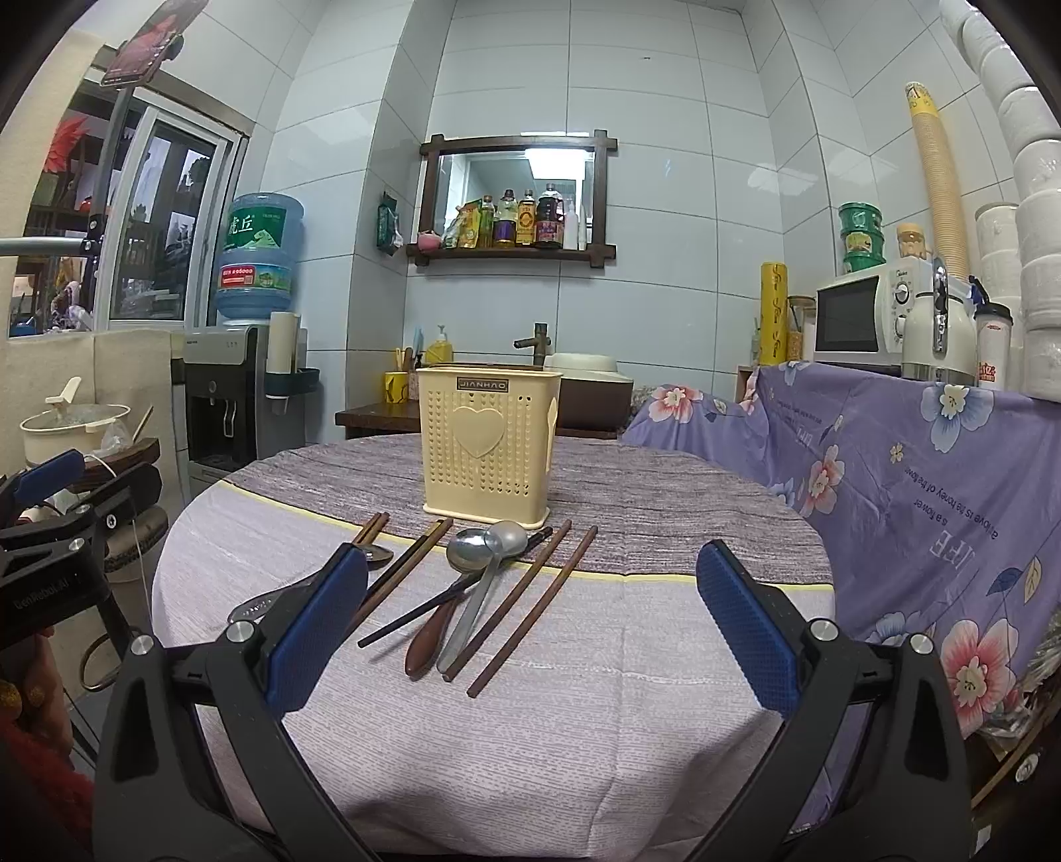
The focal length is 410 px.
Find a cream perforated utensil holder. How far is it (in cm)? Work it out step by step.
Position in the image: (488, 423)
Opposite edges: (421, 439), (551, 451)
Size in pixels = sqrt((551 - 421)^2 + (451 - 439)^2) = 131 px
Real size ≈ 13.6 cm
Depth = focal length * real size / size in pixels = 410 * 13.6 / 131 = 42.6 cm
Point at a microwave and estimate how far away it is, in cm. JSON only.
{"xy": [863, 306], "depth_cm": 71.9}
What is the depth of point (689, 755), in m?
0.13
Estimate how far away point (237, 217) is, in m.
0.84
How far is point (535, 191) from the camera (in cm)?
137.8
